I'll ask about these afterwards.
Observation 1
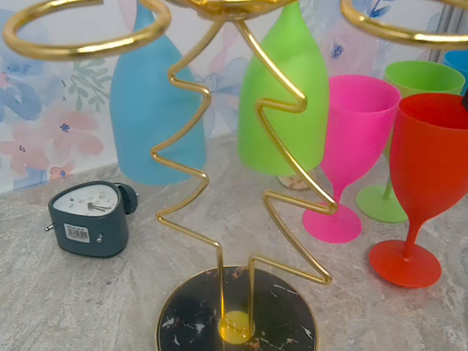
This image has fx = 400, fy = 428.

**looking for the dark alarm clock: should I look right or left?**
left

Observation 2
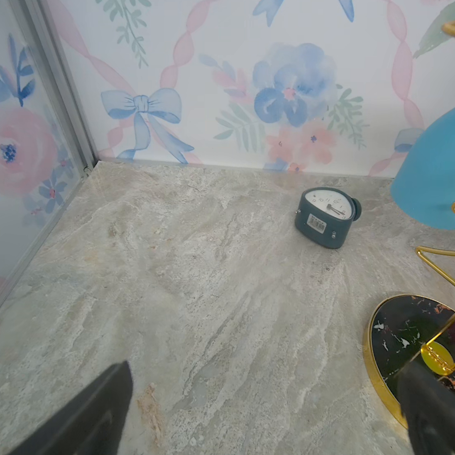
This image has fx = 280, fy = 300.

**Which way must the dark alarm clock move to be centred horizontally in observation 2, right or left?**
left

